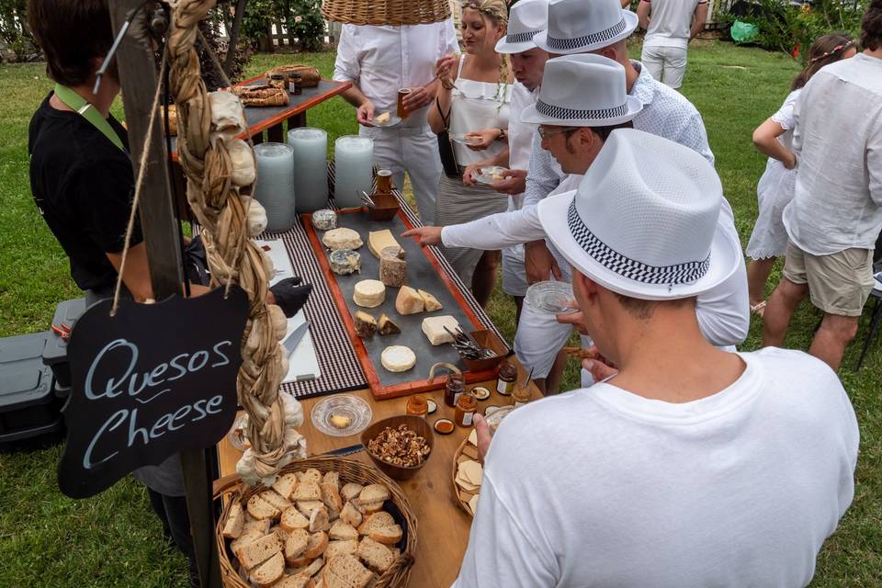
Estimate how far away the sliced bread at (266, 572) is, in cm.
156.4
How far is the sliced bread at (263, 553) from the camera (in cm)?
160.8
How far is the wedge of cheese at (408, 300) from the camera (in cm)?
282.6
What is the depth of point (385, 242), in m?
3.363
